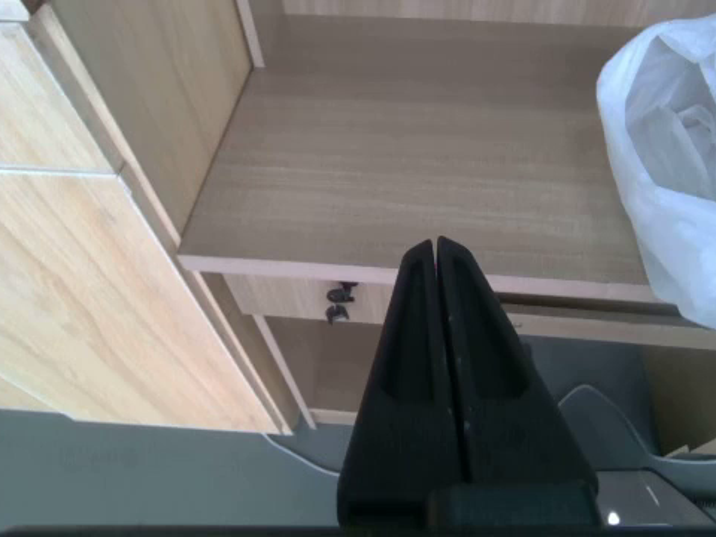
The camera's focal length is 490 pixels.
(1) does the point at 61,161 sit closer to the lens than the point at 85,246 does
Answer yes or no.
Solution: yes
(2) What's the range from the camera to the point at 613,27? (Unit: millimetres) Reply in plain English.
Solution: The camera is 730 mm from the point at 613,27.
(3) From this vantage point, how far off is the point at 211,309? (Unit: millimetres) Reply in plain English.
Solution: Looks like 629 mm.
(4) Can you tell me whether the point at 319,230 or the point at 200,424 is closer to the camera? Reply in plain English.
Solution: The point at 319,230 is closer.
